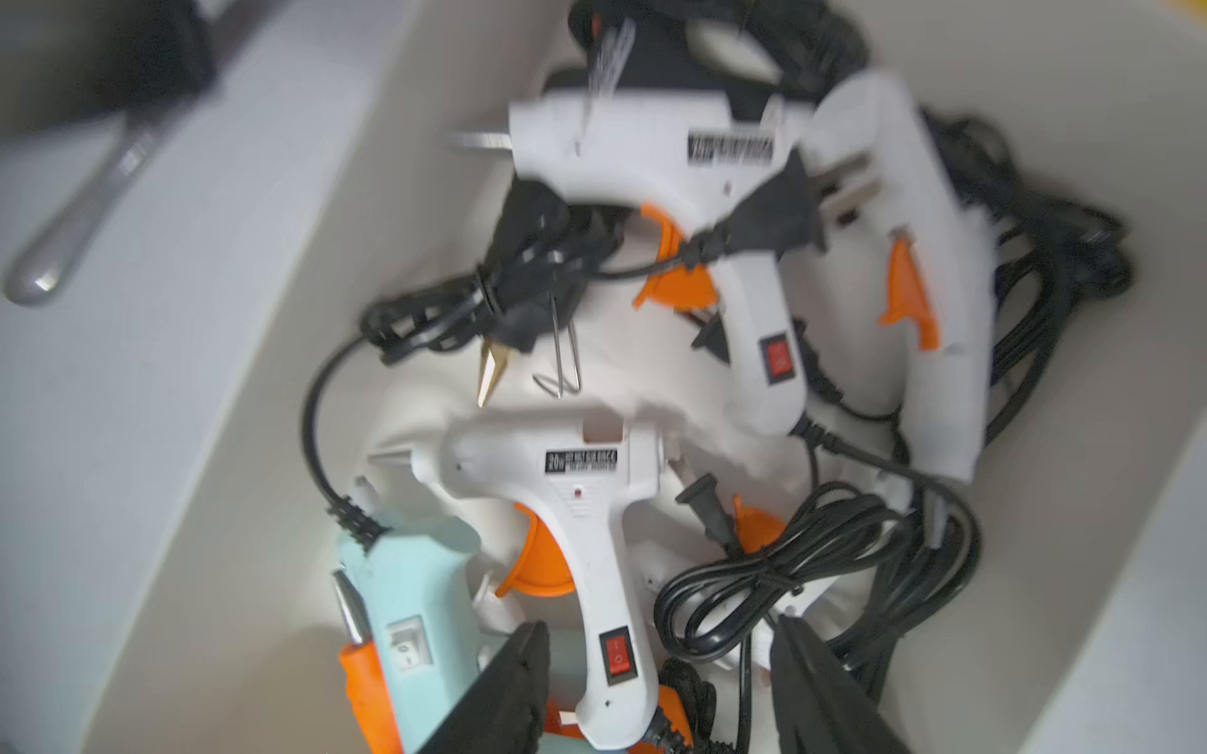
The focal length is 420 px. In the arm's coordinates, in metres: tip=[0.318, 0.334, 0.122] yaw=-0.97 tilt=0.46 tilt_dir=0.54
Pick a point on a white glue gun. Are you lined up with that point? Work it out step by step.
White glue gun: at (588, 484)
Going straight down, the gripper lands at: (627, 526)
Offset right in the picture ≈ -0.014 m
Offset up in the picture ≈ 0.016 m
Picture right, in the arm's axes = (cos(yaw), sin(yaw)) = (cos(-0.97), sin(-0.97)) = (0.565, -0.825)
Picture up, in the arm's axes = (-sin(yaw), cos(yaw)) = (0.825, 0.565)
Move = offset right * picture right + offset up * picture up = -0.014 * (0.565, -0.825) + 0.016 * (0.825, 0.565) = (0.005, 0.021) m
Goal = tip + move = (0.318, 0.334) + (0.005, 0.021) = (0.323, 0.355) m
Distance to move = sqrt(0.005^2 + 0.021^2) = 0.022 m
Lined up (within 0.02 m)? 0.022 >= 0.02, so no
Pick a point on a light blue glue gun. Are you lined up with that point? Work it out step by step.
Light blue glue gun: at (405, 587)
Going straight down, the gripper lands at: (627, 526)
Offset right in the picture ≈ -0.075 m
Offset up in the picture ≈ -0.013 m
Picture right, in the arm's axes = (cos(yaw), sin(yaw)) = (cos(-0.97), sin(-0.97)) = (0.565, -0.825)
Picture up, in the arm's axes = (-sin(yaw), cos(yaw)) = (0.825, 0.565)
Move = offset right * picture right + offset up * picture up = -0.075 * (0.565, -0.825) + (-0.013) * (0.825, 0.565) = (-0.053, 0.055) m
Goal = tip + move = (0.318, 0.334) + (-0.053, 0.055) = (0.265, 0.389) m
Distance to move = sqrt((-0.053)^2 + 0.055^2) = 0.076 m
Lined up (within 0.02 m)? 0.076 >= 0.02, so no
